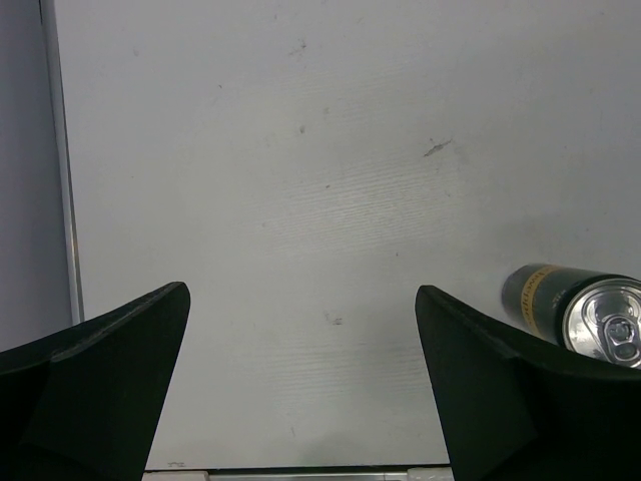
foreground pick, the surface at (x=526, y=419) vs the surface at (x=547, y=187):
the surface at (x=526, y=419)
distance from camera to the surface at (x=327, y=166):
38.6 centimetres
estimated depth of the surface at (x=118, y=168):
43.5 centimetres
